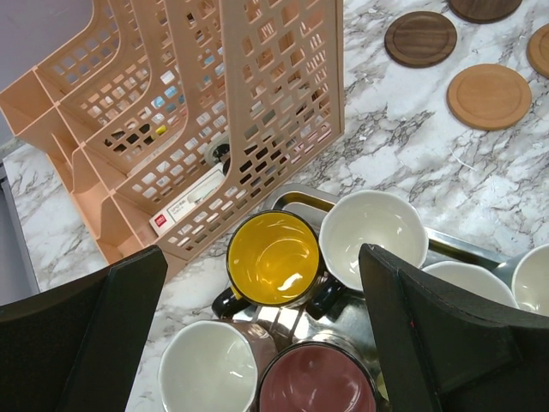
left or right from the gripper to the tray at <346, 321>: right
lateral move to align with the white cup at <472, 278>: 15.1 centimetres to the right
fingertip approach distance the white cup at <472, 278>: 3.7 centimetres
forward distance from the fingertips along the approach axis to the tray at <346, 321>: 5.5 centimetres
